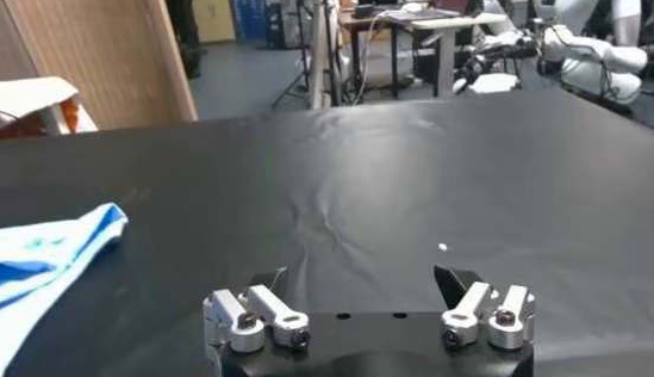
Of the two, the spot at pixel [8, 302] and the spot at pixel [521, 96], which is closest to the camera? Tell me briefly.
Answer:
Should be the spot at pixel [8, 302].
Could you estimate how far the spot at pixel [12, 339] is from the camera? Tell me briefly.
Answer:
Approximately 263 mm.
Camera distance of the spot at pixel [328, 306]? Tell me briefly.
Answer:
About 265 mm from the camera.
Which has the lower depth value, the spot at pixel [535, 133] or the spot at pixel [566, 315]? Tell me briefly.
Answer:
The spot at pixel [566, 315] is nearer the lens.
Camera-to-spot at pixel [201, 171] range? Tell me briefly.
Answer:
It's 475 mm away.
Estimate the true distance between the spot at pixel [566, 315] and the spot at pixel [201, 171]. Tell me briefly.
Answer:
Estimated: 394 mm.
